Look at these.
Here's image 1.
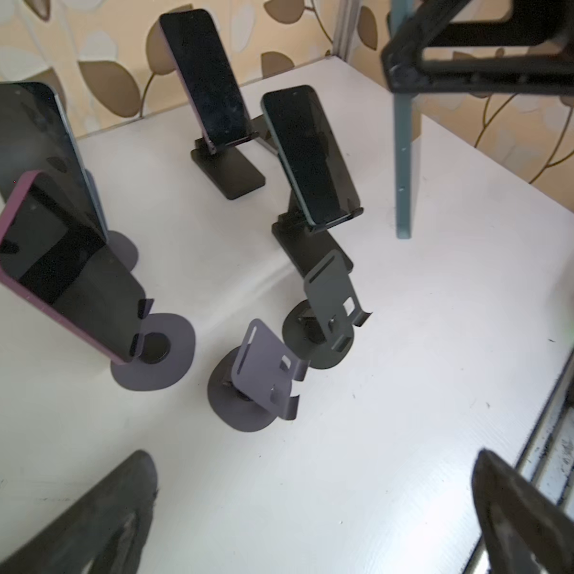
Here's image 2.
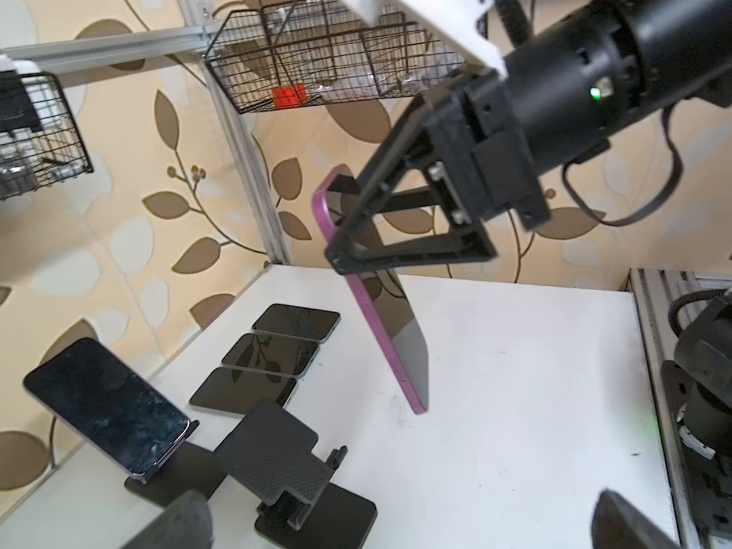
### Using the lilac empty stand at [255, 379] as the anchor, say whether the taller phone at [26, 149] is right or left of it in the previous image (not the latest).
left

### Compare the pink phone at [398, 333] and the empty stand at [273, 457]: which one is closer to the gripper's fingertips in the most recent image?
the pink phone

